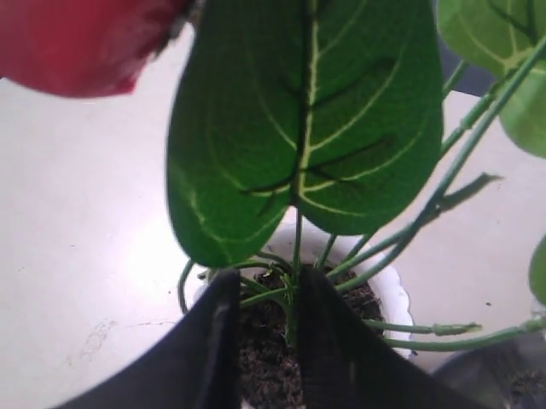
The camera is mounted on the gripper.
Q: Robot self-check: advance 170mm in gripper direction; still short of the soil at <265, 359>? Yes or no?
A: No.
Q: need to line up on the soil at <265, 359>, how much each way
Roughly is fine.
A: 2mm to the left and 116mm down should do it.
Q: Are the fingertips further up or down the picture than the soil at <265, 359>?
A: The fingertips are further up in the picture.
